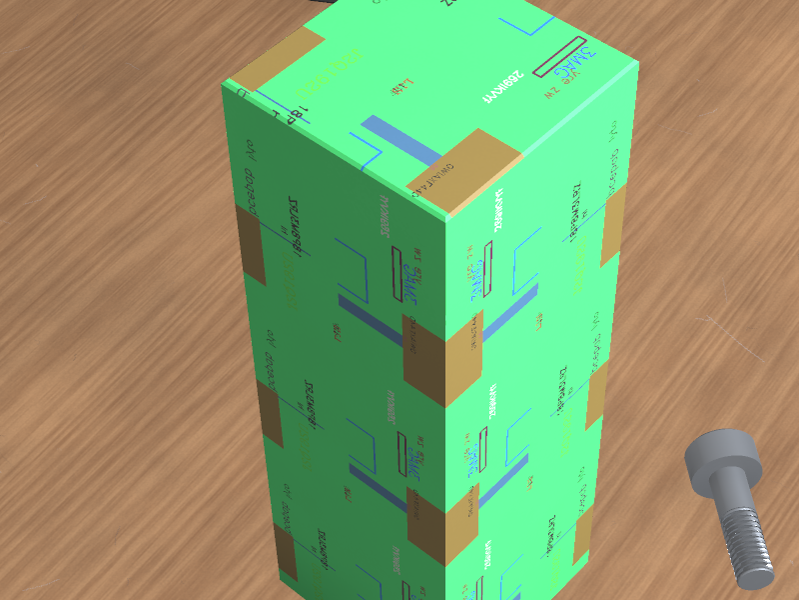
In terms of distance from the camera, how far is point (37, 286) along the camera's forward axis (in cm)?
65.9

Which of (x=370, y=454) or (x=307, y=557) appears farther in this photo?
(x=307, y=557)

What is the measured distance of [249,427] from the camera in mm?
615

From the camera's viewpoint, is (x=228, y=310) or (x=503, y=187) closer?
(x=503, y=187)

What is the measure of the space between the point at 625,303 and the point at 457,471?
202mm

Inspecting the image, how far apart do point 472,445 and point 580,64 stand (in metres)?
0.101

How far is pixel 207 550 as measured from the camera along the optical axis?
0.582 metres

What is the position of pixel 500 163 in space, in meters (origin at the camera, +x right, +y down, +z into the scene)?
(0.022, -0.030, 0.401)

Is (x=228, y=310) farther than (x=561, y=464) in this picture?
Yes

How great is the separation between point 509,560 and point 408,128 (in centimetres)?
16.1

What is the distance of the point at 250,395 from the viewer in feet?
2.046

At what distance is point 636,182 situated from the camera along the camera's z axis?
688mm

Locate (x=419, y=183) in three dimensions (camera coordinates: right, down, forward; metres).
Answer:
(0.004, -0.025, 0.398)

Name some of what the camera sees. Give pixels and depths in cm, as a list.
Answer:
- bolt (729, 484): 57.5 cm

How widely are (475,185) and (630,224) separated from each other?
0.936ft

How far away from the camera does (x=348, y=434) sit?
1.579ft

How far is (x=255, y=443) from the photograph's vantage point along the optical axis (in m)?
0.610

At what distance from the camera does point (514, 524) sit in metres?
0.511
